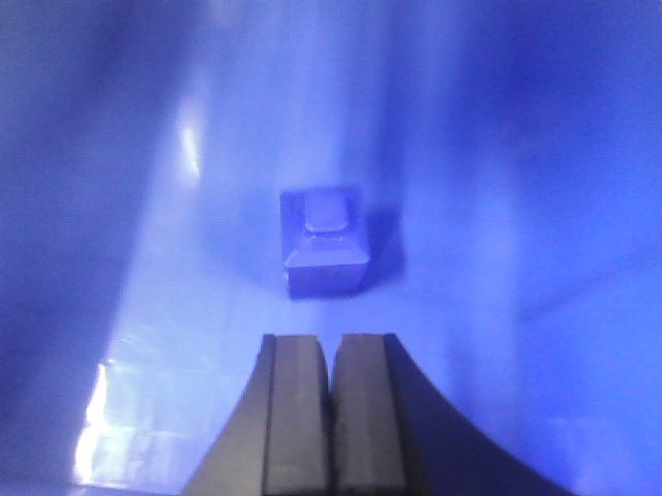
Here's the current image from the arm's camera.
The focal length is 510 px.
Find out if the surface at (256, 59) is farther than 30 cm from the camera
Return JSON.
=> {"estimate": true}
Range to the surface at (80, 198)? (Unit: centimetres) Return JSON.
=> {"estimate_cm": 35}
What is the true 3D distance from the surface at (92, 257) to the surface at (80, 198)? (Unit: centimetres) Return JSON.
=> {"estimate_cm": 4}
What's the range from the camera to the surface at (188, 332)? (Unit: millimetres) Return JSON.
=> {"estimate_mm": 318}
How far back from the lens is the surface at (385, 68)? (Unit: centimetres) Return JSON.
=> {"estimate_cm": 41}
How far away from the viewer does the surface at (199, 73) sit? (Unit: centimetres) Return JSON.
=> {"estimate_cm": 40}
